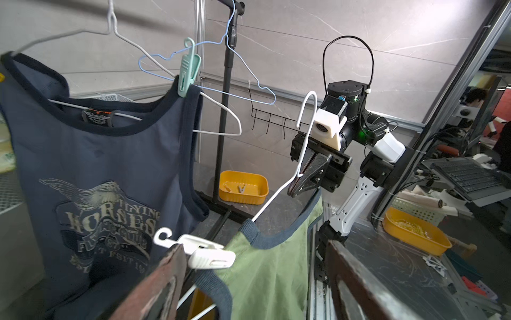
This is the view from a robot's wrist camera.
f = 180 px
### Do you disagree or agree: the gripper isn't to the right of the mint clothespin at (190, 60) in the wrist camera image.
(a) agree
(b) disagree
b

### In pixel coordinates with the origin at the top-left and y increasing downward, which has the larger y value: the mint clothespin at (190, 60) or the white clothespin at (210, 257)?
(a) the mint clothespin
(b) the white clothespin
b

